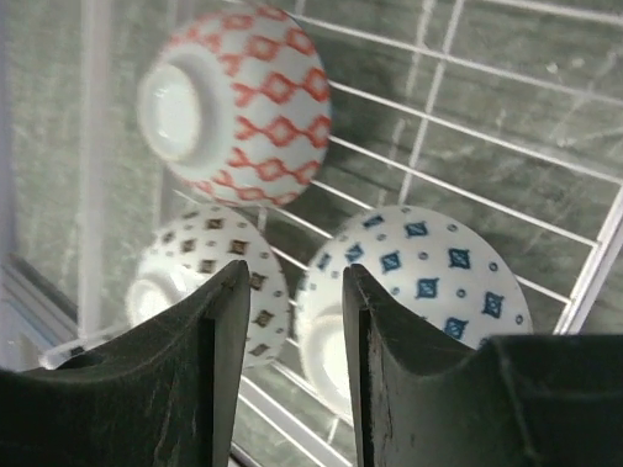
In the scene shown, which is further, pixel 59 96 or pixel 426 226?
pixel 59 96

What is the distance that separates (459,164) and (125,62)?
309 mm

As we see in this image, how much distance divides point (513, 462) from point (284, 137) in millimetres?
209

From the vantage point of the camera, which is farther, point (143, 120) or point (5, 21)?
point (5, 21)

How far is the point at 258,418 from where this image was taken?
41.6 centimetres

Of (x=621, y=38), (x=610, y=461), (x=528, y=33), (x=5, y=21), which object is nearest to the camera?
(x=610, y=461)

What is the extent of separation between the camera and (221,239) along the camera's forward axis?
0.940ft

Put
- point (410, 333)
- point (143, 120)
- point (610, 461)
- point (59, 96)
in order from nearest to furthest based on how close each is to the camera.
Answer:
point (610, 461), point (410, 333), point (143, 120), point (59, 96)

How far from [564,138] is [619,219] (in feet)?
0.15

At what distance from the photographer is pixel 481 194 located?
0.26m

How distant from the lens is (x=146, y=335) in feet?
0.29

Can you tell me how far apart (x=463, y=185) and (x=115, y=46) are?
1.086 ft

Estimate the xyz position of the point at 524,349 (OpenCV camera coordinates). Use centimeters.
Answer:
(1.6, 0.9, 3.6)

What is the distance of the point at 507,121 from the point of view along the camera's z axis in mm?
239

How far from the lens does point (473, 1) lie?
9.27 inches

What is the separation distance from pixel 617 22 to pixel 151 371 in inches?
9.16

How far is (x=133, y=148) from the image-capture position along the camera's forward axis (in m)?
0.43

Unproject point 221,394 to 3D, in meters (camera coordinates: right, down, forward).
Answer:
(-0.020, 0.037, 0.111)

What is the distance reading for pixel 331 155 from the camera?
309mm

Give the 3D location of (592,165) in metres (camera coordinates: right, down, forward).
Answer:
(0.131, -0.032, 0.222)

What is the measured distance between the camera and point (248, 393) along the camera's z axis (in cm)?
41.1

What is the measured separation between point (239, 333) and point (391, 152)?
173mm

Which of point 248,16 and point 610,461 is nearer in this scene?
point 610,461
